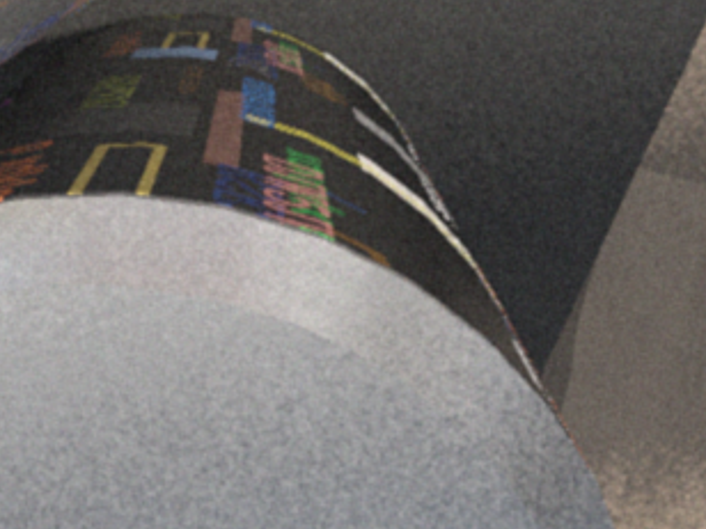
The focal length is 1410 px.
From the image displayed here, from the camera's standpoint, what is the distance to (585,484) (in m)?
0.083

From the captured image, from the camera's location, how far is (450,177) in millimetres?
200

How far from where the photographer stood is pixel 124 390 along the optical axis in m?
0.077

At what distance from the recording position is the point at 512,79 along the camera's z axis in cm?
19.6

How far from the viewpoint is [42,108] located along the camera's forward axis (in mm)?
114

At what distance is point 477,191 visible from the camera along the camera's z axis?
0.200m

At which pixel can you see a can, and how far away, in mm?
(118, 498), 78 mm

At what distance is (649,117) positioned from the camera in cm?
19.9
